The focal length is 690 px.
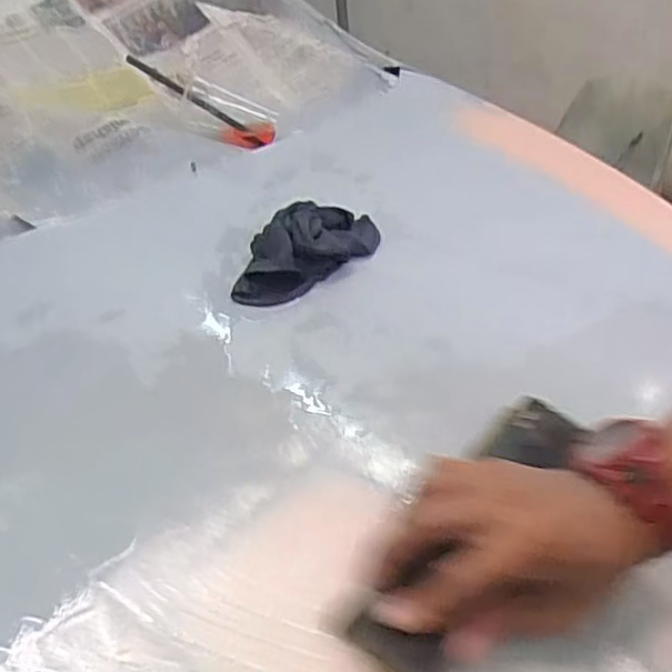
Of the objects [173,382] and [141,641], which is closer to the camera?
[141,641]

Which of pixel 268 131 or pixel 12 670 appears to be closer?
pixel 12 670

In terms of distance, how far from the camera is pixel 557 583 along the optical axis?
1.260 ft

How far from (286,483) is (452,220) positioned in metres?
0.406

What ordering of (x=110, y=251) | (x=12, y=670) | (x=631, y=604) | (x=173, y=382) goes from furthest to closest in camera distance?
1. (x=110, y=251)
2. (x=173, y=382)
3. (x=631, y=604)
4. (x=12, y=670)

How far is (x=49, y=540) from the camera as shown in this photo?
42.9 cm

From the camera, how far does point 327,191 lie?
76.7 centimetres

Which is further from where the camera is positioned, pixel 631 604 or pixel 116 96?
pixel 116 96

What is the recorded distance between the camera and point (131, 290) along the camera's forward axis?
24.64 inches

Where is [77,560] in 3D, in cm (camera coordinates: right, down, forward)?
(-15.6, 13.5, 42.1)

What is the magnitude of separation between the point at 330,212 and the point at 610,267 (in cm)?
31.1

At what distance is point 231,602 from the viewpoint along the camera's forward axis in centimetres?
41.4

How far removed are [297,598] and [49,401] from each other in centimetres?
23.9

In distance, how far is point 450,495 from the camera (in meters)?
0.401

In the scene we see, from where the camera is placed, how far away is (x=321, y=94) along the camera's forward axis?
1.000 meters

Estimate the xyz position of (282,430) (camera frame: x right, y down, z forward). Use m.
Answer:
(-0.039, 0.068, 0.503)

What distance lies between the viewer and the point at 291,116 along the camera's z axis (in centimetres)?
97.7

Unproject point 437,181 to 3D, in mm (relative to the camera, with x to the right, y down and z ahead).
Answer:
(121, -186, 829)

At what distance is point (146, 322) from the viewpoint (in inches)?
23.18

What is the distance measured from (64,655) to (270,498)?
0.150m

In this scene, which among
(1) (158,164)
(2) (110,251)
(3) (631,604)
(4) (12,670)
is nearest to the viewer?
(4) (12,670)

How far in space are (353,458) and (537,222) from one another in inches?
17.53

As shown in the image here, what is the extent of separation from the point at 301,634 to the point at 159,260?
0.382 metres
